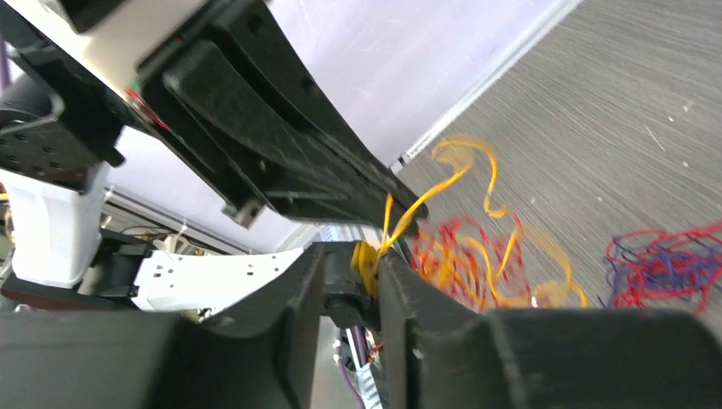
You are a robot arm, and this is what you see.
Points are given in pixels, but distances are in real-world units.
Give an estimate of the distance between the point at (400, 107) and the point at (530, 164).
Roughly 28.1 centimetres in a straight line.
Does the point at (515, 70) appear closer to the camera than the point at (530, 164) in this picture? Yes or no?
no
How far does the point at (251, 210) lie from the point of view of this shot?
The point at (251, 210) sits about 20.3 centimetres away.
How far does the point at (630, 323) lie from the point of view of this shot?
That's 3.3 centimetres.
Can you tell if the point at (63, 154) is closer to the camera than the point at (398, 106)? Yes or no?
yes
